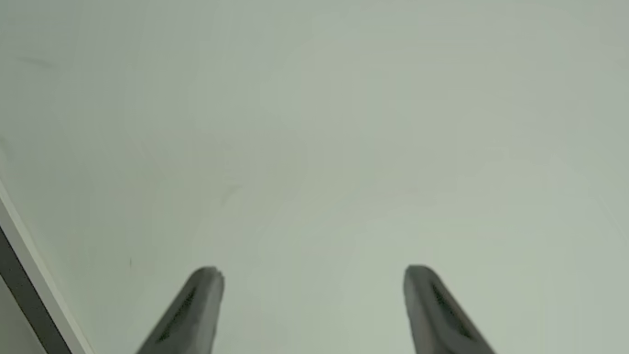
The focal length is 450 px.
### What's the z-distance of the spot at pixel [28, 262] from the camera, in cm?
62.6

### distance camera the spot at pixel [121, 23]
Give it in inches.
21.4

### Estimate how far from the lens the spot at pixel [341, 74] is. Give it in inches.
22.1

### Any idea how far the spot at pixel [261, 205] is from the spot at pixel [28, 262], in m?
0.356

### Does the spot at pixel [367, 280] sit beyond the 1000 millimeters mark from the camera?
No

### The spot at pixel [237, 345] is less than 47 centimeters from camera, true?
No

